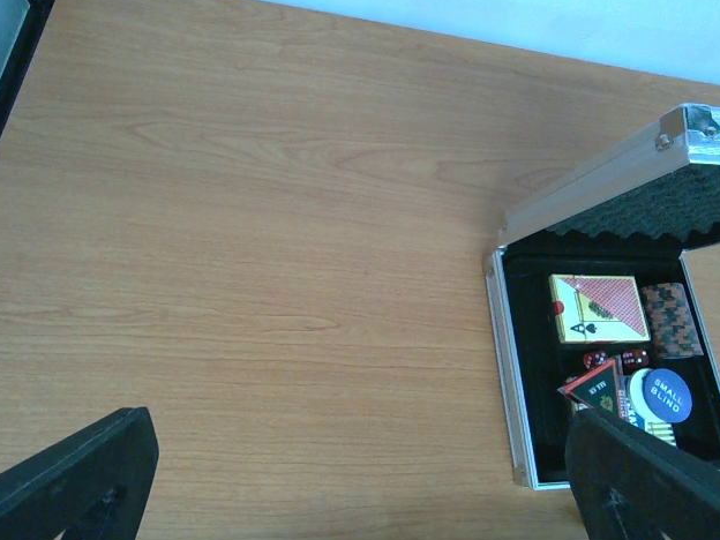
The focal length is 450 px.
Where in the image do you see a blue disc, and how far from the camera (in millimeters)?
(665, 395), 398 millimeters

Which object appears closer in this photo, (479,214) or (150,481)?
(150,481)

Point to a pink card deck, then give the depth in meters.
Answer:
(599,308), 0.423 meters

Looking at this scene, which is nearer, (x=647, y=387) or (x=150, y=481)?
(x=150, y=481)

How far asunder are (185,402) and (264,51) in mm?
374

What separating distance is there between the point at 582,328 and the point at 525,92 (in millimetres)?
298

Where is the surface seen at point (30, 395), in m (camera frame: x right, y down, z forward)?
(-0.252, 0.096, 0.339)

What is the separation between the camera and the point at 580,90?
1.847ft

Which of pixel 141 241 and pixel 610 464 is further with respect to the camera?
pixel 141 241

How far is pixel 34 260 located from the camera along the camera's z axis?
374 mm

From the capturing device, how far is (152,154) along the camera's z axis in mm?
428

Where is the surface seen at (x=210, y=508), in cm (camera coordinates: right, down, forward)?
(-11.2, 17.9, 33.5)

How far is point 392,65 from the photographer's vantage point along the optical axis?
52.1cm

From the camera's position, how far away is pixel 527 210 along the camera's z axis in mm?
378

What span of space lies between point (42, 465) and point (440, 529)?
360mm

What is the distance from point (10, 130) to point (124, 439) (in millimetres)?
458

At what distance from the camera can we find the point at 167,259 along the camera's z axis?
1.295 ft

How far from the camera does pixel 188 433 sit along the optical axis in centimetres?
35.0

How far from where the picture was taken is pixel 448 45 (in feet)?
1.801

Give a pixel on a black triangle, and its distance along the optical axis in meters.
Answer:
[593,391], 0.391 meters
